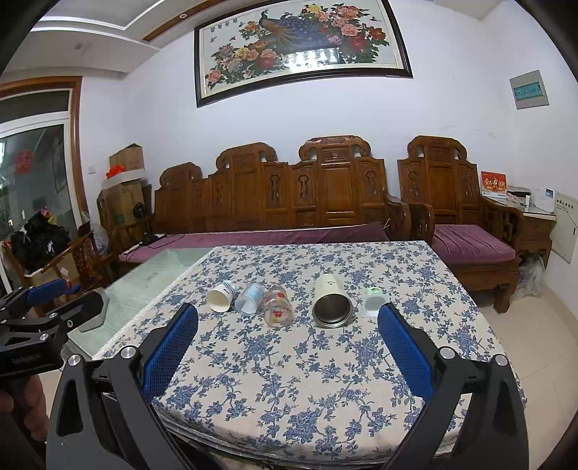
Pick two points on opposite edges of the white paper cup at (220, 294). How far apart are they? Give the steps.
Physical size ≈ 6.7 cm
Opposite edges: (215, 286), (229, 307)
Size in the image = √((229 − 215)² + (307 − 286)²) = 25 px
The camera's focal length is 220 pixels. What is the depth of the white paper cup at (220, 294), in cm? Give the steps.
Distance = focal length × physical size / size in the image = 220 × 6.7 / 25 = 59.0 cm
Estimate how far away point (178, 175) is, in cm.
184.8
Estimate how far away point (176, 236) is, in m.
1.79
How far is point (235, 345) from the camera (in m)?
0.45
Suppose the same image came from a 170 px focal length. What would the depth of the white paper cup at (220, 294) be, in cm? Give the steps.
Distance = focal length × physical size / size in the image = 170 × 6.7 / 25 = 45.6 cm
